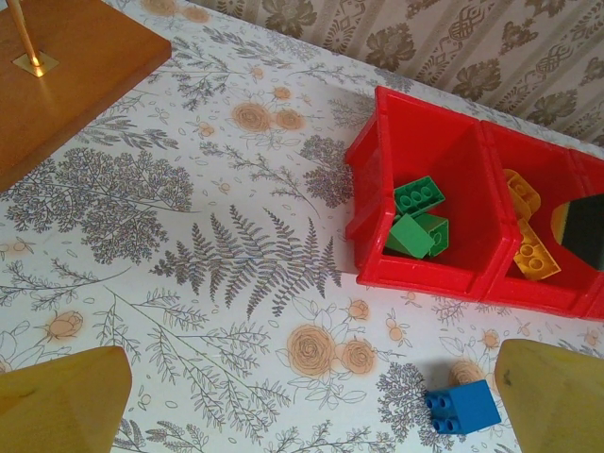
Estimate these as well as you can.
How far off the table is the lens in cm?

About 29 centimeters

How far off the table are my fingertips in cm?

About 19 centimeters

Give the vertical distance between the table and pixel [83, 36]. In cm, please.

About 2 centimeters

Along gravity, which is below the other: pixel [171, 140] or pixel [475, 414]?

Pixel [171, 140]

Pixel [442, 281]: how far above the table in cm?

About 4 centimeters

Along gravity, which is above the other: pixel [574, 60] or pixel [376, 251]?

Pixel [574, 60]

